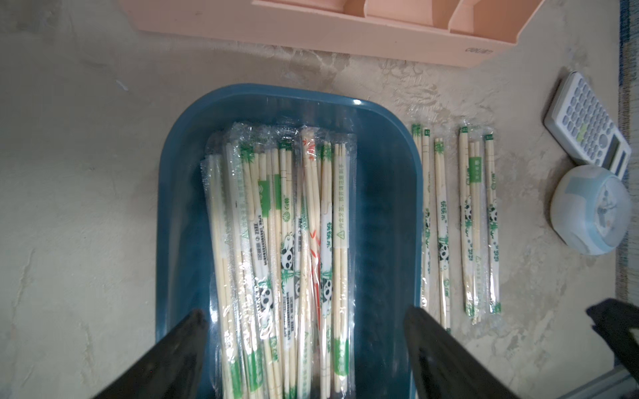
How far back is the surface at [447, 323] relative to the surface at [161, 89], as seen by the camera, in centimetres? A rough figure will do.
8 centimeters
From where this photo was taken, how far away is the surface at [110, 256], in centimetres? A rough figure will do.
16 centimeters
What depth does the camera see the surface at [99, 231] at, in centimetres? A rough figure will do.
16 centimeters
